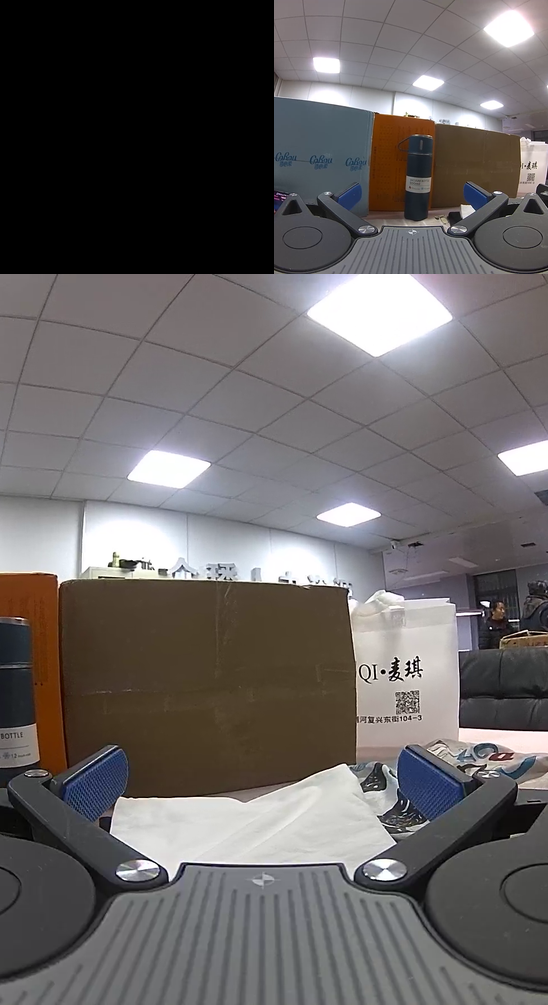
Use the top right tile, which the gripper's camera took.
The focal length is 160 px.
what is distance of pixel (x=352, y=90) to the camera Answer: 144.0 inches.
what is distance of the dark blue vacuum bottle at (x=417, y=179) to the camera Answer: 15.1 inches.
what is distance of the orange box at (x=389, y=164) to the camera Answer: 17.4 inches.
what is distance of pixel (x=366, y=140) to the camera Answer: 15.2 inches.
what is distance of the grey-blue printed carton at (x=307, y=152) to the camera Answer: 11.7 inches.
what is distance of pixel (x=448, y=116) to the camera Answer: 176.0 inches.
